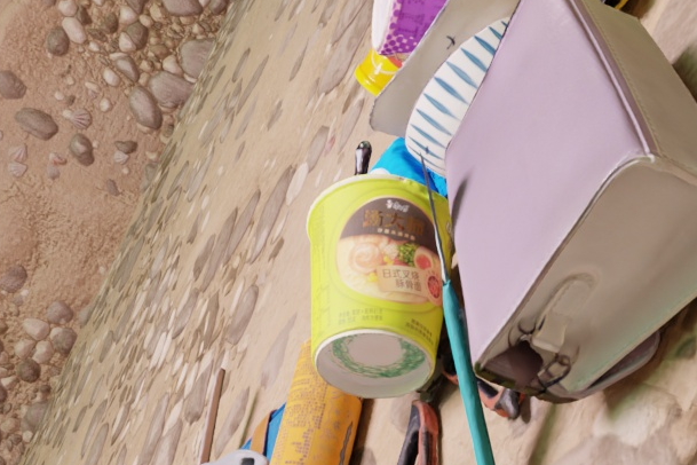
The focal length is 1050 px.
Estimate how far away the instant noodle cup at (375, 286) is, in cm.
71.3
